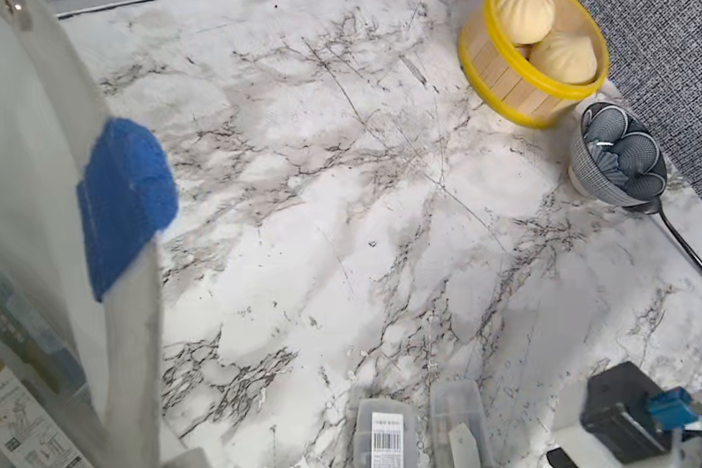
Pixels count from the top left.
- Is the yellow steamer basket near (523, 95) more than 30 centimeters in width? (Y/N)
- N
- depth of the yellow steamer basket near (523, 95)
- 51.5 centimeters
